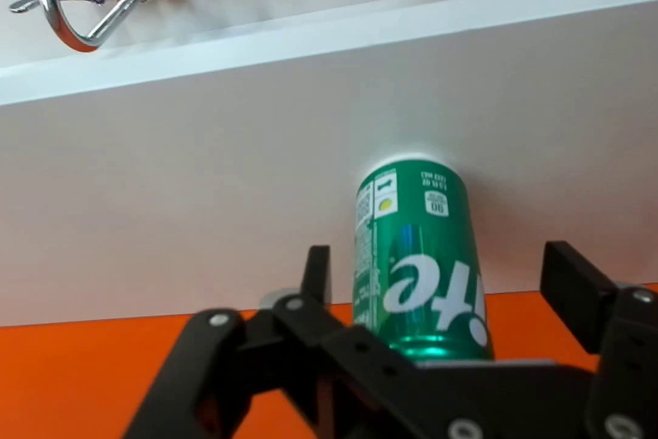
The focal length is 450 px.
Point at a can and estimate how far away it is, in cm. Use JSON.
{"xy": [419, 300], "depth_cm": 16.2}
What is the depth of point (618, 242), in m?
0.259
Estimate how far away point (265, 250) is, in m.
0.277
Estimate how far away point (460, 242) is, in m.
0.185
